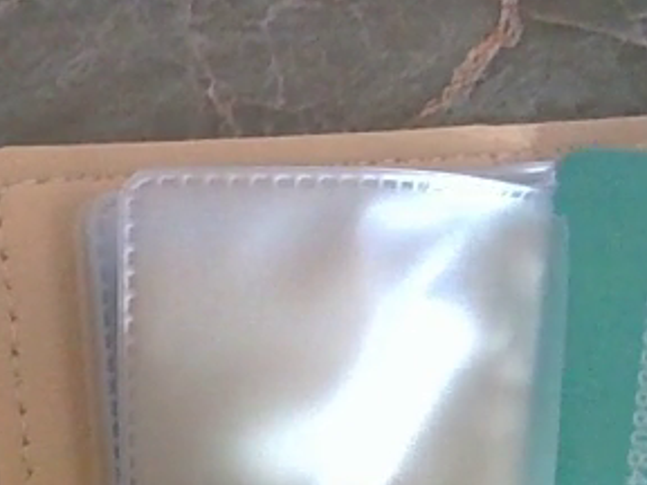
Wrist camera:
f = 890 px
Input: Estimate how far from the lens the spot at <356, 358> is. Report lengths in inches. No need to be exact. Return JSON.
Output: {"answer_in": 4}
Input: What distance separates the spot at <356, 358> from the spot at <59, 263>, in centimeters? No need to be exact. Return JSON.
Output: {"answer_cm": 3}
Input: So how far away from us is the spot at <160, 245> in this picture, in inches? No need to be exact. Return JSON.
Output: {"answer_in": 3}
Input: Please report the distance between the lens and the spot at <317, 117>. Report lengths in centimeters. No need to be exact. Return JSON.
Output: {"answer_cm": 10}
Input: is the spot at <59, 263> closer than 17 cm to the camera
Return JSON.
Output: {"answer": true}
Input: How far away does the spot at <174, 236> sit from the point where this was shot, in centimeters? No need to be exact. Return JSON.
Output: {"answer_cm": 8}
